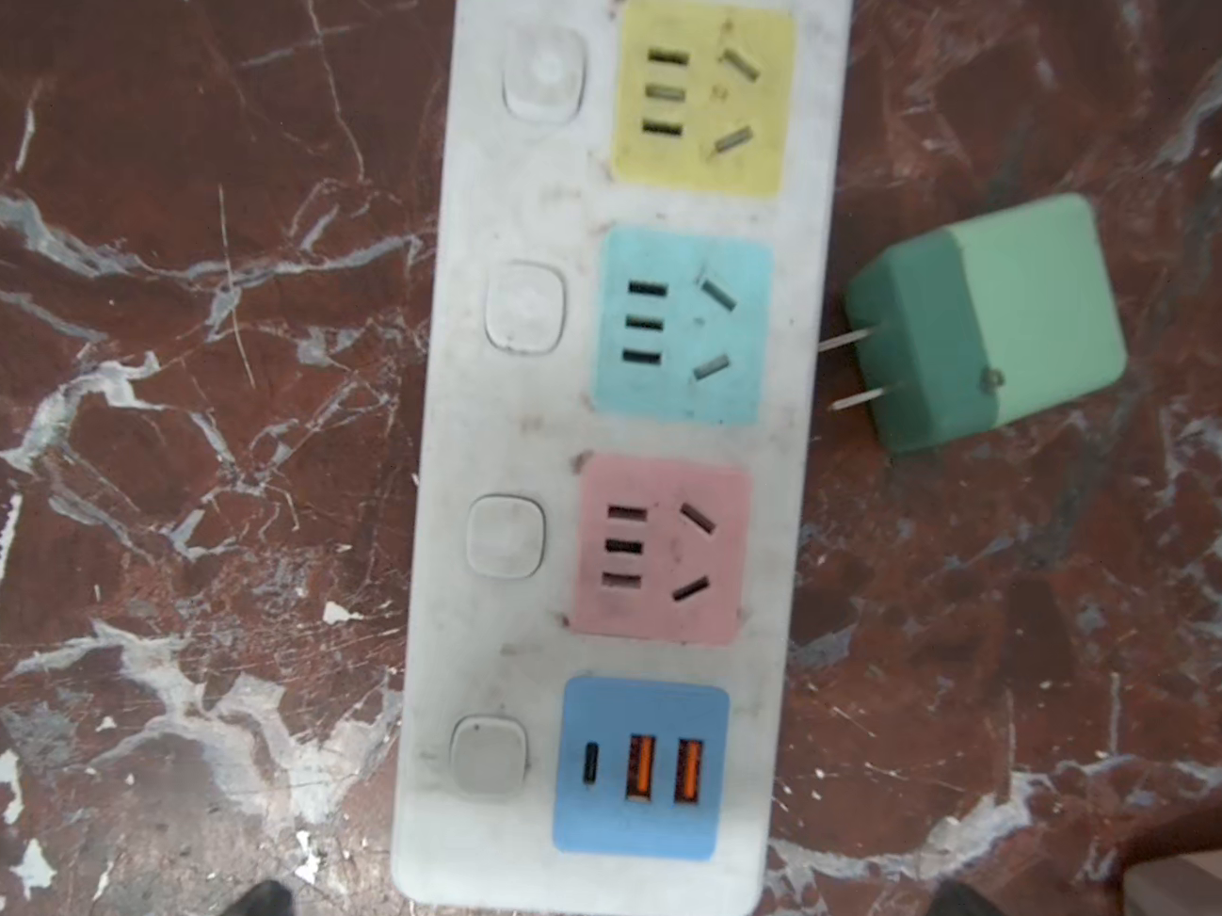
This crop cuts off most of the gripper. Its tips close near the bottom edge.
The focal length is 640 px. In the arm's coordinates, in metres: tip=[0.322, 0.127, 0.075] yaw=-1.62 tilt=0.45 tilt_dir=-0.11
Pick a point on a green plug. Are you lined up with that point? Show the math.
Green plug: at (980, 302)
Where the gripper would land: (590, 805)
Gap right in the picture ≈ 0.082 m
Gap up in the picture ≈ 0.097 m
Picture right, in the arm's axes = (cos(yaw), sin(yaw)) = (cos(-1.62), sin(-1.62)) = (-0.049, -0.999)
Picture up, in the arm's axes = (-sin(yaw), cos(yaw)) = (0.999, -0.049)
Move = gap right × picture right + gap up × picture up = 0.082 × (-0.049, -0.999) + 0.097 × (0.999, -0.049) = (0.093, -0.087) m
New position = tip + move = (0.322, 0.127) + (0.093, -0.087) = (0.415, 0.040) m
Distance to move = √(0.093² + (-0.087)²) = 0.127 m
Lined up (within 0.02 m)? 0.127 ≥ 0.02, so no
